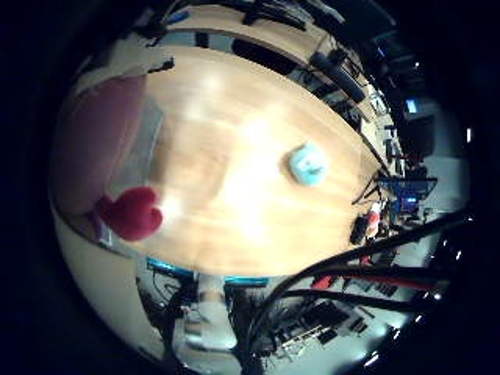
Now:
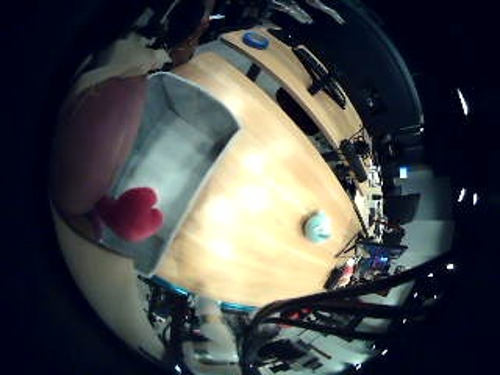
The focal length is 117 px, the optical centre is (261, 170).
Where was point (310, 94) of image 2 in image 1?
[247, 26]
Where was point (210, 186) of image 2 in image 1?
[159, 151]
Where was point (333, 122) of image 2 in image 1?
[294, 43]
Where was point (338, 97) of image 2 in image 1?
[290, 20]
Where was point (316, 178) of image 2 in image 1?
[290, 106]
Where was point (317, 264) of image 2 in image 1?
[335, 215]
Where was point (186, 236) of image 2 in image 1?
[156, 208]
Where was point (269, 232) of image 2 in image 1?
[240, 182]
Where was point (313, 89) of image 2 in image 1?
[248, 21]
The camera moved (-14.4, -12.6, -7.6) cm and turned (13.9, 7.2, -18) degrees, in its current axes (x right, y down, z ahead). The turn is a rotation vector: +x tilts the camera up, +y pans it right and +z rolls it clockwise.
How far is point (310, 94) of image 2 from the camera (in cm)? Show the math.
Same point in image 1: (247, 26)
Lens distortion: too large to triangulate
Estimated depth ≈ 43.7 cm
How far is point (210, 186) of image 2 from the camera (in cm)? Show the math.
Same point in image 1: (159, 151)
Lens distortion: too large to triangulate
Estimated depth ≈ 30.9 cm
